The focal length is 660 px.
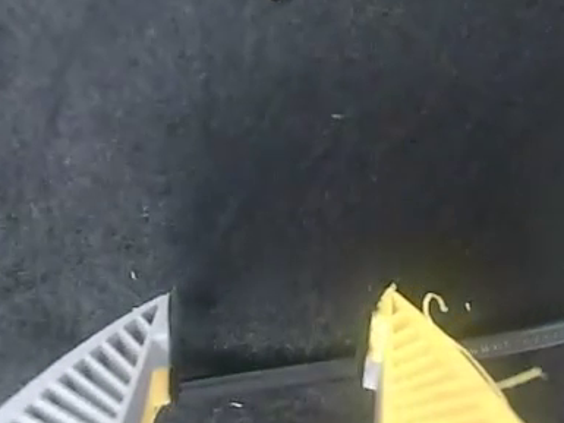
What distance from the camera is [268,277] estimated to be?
13.0cm

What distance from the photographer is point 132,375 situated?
101mm

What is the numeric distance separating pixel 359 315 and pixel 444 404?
0.044 metres

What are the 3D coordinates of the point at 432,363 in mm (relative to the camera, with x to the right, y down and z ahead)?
(22, 22, 99)

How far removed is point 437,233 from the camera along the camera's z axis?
129 mm

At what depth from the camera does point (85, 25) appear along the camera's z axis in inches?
4.36

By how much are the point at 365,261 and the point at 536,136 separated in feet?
0.125

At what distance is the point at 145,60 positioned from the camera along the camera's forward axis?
0.113m

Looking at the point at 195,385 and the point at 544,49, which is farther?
the point at 195,385

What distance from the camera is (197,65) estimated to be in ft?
0.375

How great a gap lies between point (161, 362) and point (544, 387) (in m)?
0.083

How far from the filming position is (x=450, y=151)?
0.403 feet

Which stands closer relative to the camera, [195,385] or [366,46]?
[366,46]

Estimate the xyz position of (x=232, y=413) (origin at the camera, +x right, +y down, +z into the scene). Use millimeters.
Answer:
(-11, 43, 141)

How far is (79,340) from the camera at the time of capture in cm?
13.2

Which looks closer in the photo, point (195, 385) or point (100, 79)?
point (100, 79)

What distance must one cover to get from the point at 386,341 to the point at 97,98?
64 mm

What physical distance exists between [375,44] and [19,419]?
8.1 centimetres

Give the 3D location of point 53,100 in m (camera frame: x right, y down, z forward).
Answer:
(-0.040, -0.019, 0.115)

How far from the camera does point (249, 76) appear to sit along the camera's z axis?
0.379 ft
